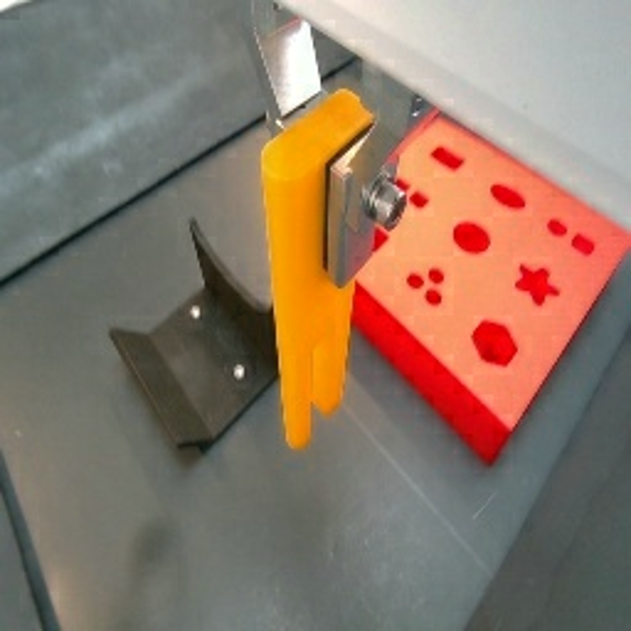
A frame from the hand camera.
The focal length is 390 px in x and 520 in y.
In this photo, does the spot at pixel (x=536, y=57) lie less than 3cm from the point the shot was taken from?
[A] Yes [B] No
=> [B]
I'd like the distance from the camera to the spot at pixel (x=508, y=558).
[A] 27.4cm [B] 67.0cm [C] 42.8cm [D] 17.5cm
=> [A]
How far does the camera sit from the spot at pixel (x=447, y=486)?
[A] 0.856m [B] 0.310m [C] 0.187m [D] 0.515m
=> [B]
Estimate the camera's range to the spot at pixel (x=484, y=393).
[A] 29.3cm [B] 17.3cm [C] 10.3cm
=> [A]
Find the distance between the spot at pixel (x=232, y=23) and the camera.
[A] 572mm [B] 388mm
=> [A]
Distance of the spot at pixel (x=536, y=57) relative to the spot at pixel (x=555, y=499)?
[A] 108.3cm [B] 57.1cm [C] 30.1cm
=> [C]
